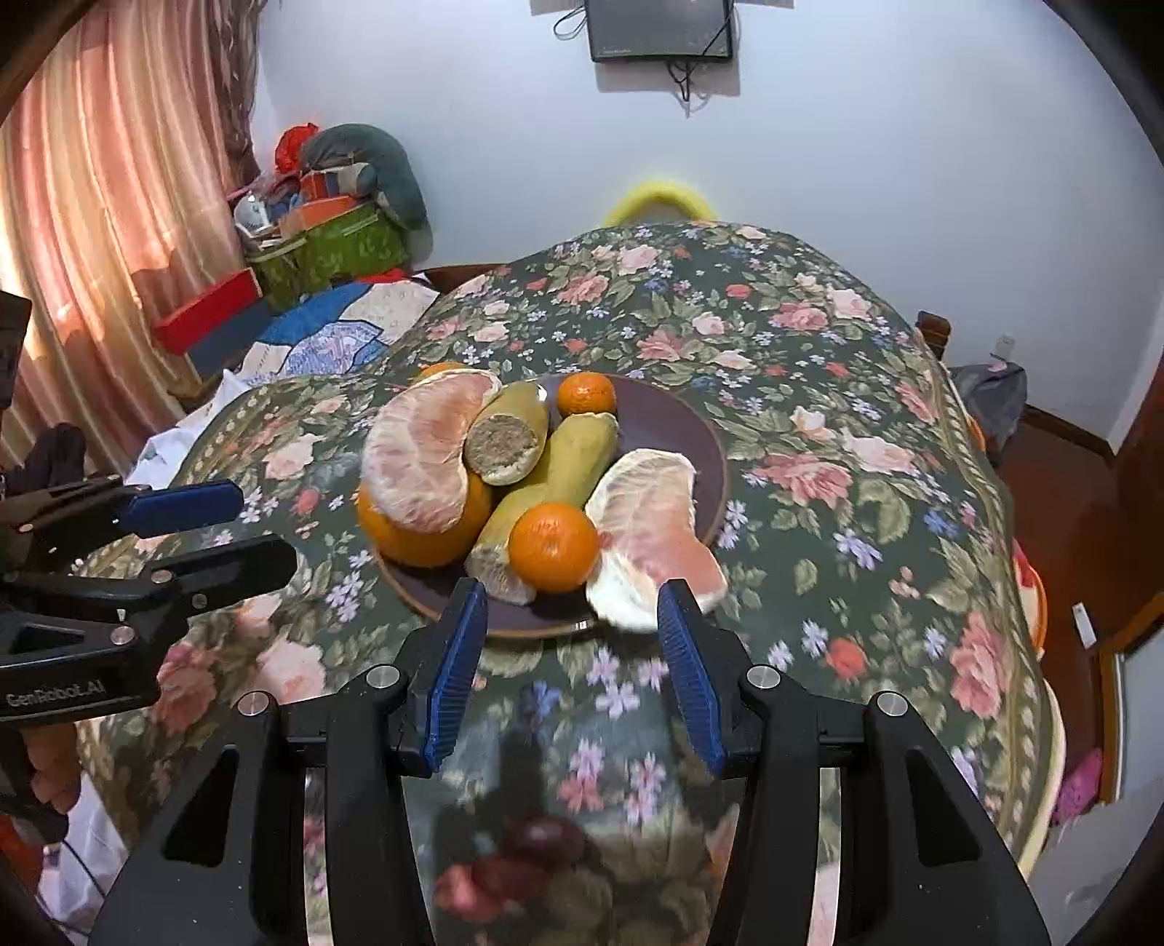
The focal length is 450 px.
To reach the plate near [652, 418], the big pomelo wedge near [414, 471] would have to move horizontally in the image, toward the right.
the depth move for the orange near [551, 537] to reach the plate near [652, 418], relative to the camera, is farther
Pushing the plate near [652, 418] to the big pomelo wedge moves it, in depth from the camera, closer
